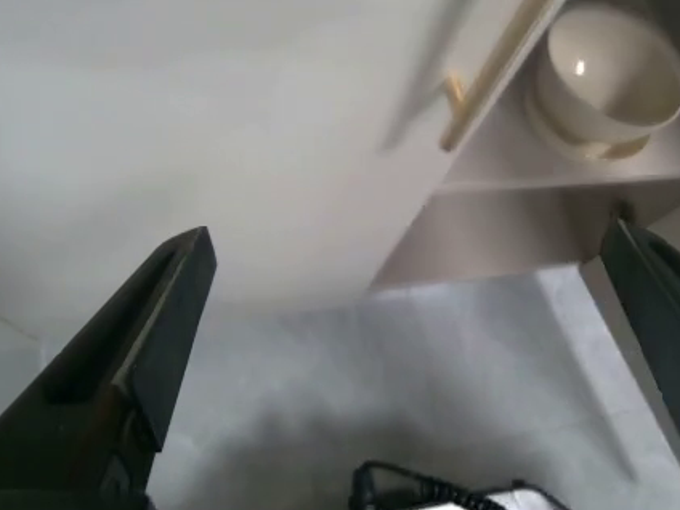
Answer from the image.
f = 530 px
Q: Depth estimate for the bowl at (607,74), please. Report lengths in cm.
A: 53.2 cm
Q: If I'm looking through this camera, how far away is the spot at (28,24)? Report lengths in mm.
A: 213 mm
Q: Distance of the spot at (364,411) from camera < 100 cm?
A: yes
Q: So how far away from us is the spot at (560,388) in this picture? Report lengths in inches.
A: 34.8 in
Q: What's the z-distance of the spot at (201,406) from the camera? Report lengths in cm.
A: 75.3 cm
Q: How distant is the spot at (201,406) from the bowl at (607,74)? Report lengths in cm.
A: 66.4 cm
